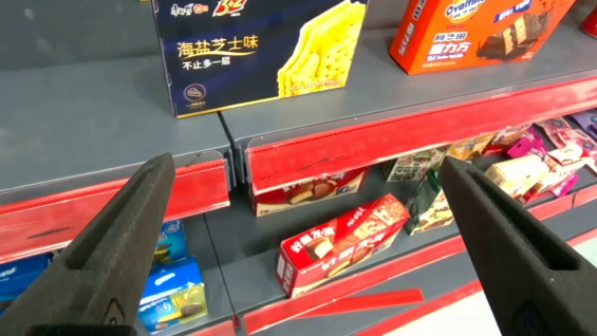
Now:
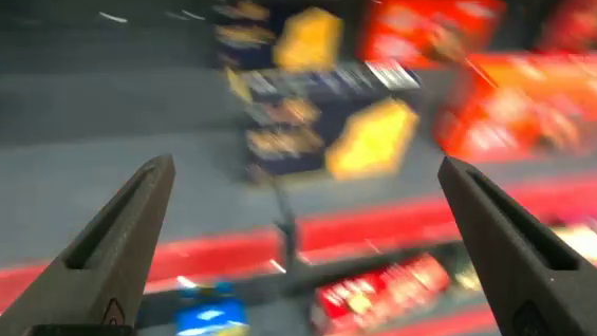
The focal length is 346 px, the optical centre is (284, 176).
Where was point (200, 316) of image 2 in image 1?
[157, 282]
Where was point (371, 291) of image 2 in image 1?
[334, 234]
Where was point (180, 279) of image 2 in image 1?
hidden
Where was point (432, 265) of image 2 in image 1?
[393, 204]
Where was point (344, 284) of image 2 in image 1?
[309, 233]
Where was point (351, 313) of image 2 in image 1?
[317, 261]
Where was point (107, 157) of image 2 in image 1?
out of view
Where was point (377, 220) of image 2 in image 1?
[330, 138]
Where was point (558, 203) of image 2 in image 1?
[512, 110]
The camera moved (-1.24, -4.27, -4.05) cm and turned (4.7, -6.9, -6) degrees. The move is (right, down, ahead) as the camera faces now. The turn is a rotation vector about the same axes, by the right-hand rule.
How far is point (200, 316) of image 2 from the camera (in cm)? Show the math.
In image 1: (157, 282)
Lens distortion: small
With the camera's turn undone = (157, 282) rotated by (-4.7, 6.9, 6) degrees = (188, 297)
Disparity in y = 297 − 316 = -19 px
Pixels from centre = 297 − 176 = 121 px
Depth = (focal length × move down − pixels from centre × move ahead) / disparity = (346 × (-4.27) − 121 × (-4.05)) / (-19) = (-1477.42 − (-490.05)) / (-19) = -987.37 / (-19) = 52.0 cm
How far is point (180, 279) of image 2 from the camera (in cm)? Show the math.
In image 1: hidden, so can't triangulate
Depth ≈ 29.9 cm
